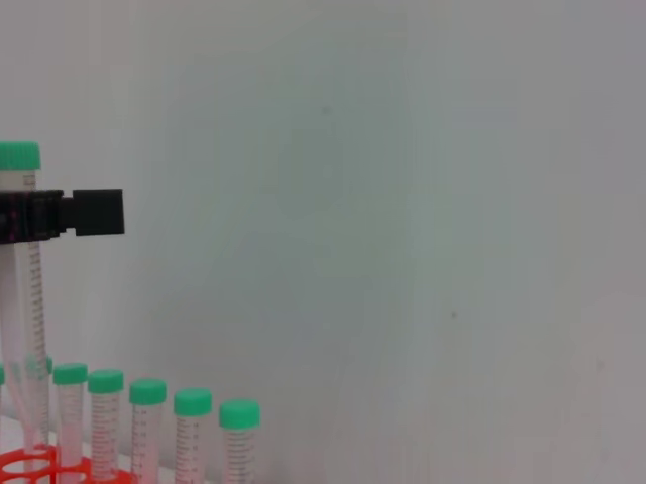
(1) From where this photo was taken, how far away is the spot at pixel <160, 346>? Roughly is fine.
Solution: 53 cm
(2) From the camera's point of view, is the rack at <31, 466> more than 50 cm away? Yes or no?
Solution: no
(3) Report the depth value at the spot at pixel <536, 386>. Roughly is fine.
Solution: 38 cm
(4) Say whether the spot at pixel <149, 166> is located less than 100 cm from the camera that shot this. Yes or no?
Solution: yes
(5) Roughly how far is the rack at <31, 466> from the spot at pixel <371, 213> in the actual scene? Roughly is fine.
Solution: 27 cm
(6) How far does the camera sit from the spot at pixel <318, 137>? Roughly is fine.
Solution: 46 cm
